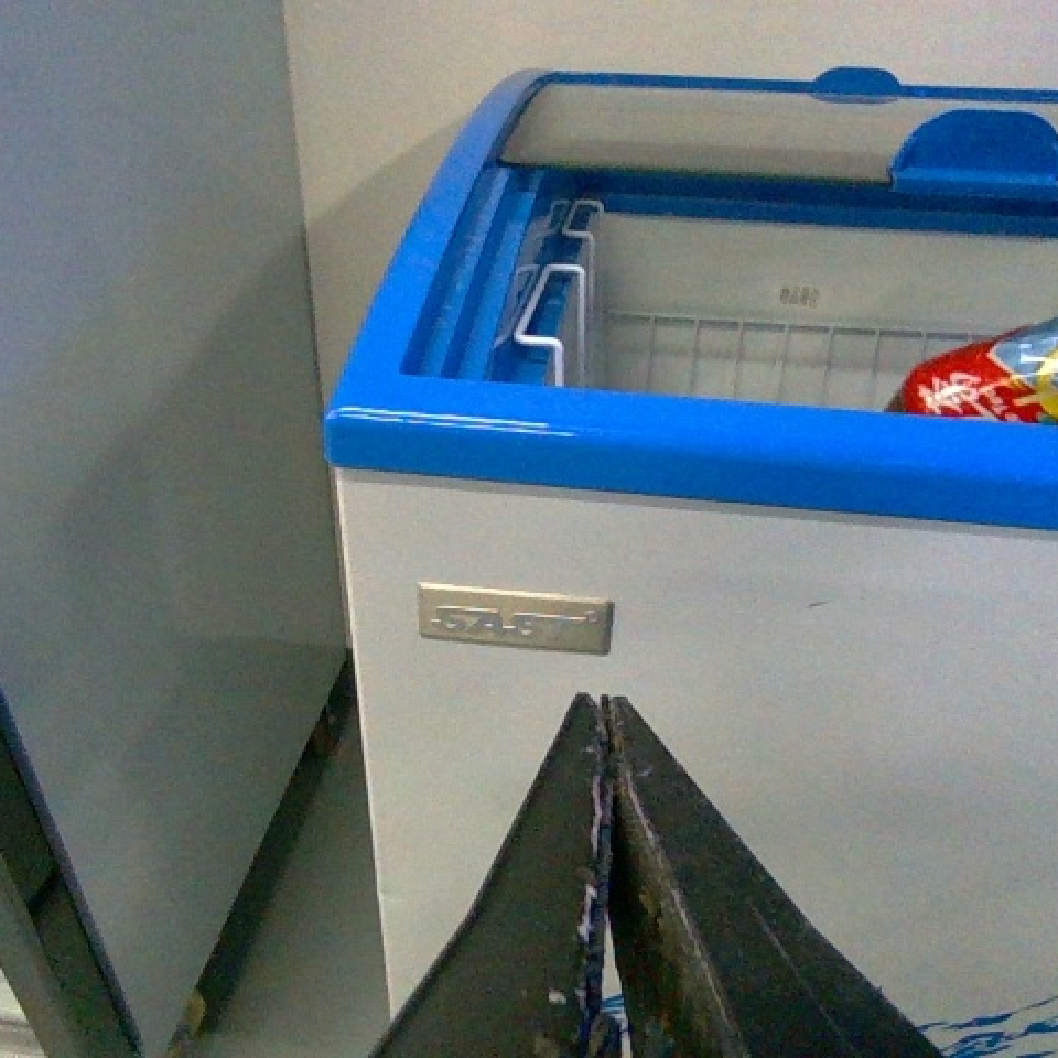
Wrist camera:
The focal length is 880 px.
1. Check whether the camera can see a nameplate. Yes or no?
Yes
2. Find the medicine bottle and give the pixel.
I don't see any medicine bottle in this image.
